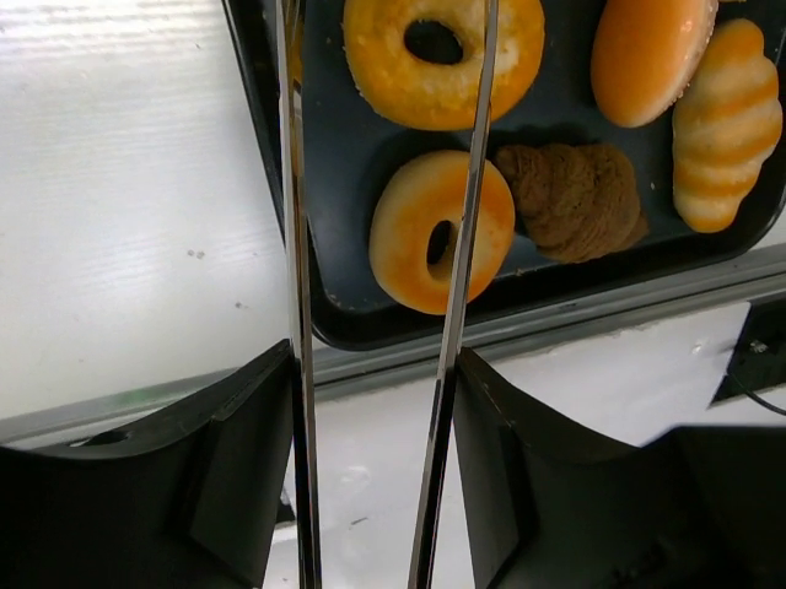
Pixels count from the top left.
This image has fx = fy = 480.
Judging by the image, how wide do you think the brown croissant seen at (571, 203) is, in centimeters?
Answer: To fit around the brown croissant seen at (571, 203), the fingers should spread 7 centimeters.
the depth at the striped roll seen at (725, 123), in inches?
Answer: The z-distance from the camera to the striped roll seen at (725, 123) is 11 inches.
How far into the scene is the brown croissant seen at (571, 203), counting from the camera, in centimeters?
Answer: The depth of the brown croissant seen at (571, 203) is 27 centimeters.
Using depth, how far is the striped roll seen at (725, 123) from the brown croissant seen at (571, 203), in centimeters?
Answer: The distance separating the striped roll seen at (725, 123) and the brown croissant seen at (571, 203) is roughly 11 centimeters.
